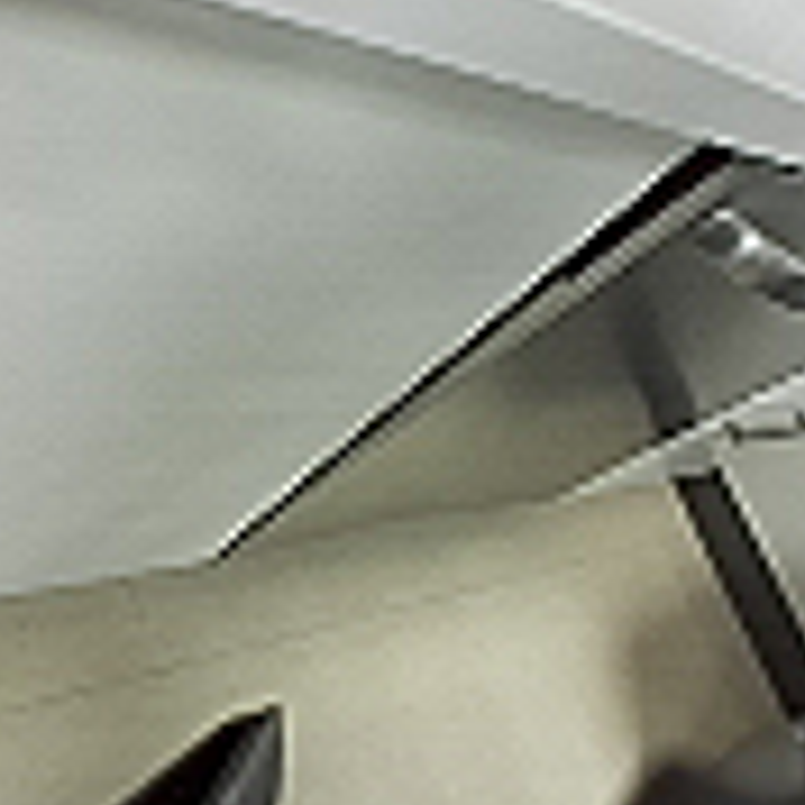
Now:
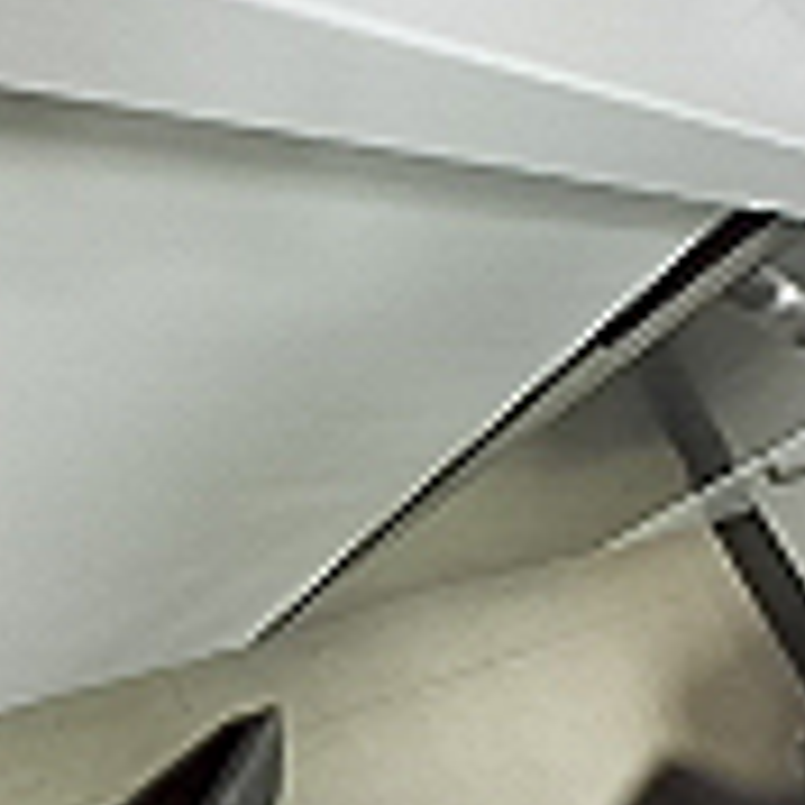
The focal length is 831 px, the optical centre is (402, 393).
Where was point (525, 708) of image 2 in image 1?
[477, 642]
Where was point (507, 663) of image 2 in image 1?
[463, 598]
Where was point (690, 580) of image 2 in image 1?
[646, 534]
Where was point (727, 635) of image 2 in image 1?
[679, 588]
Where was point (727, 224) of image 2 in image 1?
[691, 159]
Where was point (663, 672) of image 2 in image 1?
[613, 618]
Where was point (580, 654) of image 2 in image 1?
[535, 595]
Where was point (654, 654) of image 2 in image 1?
[606, 601]
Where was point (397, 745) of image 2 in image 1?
[349, 667]
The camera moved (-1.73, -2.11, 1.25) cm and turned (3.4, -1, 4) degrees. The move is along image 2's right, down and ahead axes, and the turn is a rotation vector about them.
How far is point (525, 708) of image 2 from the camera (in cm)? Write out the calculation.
Match in image 1: (477, 642)
Lens distortion: small
Without the rotation = (477, 642) rotated by (-3.4, 1, -4) degrees = (513, 691)
Shift in y = 691 - 708 = -17 px
Pixels from centre = 691 - 393 = 298 px
Depth = (focal length × move down - pixels from centre × move ahead) / shift = (831 × (-2.11) - 298 × 1.25) / (-17) = (-1753.41 - 372.5) / (-17) = -2125.91 / (-17) = 125.1 cm
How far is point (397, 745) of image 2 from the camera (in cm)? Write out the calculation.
Match in image 1: (349, 667)
Lens distortion: small
Without the rotation = (349, 667) rotated by (-3.4, 1, -4) degrees = (384, 725)
Shift in y = 725 - 745 = -20 px
Pixels from centre = 725 - 393 = 332 px
Depth = (focal length × move down - pixels from centre × move ahead) / shift = (831 × (-2.11) - 332 × 1.25) / (-20) = (-1753.41 - 415) / (-20) = -2168.41 / (-20) = 108.4 cm
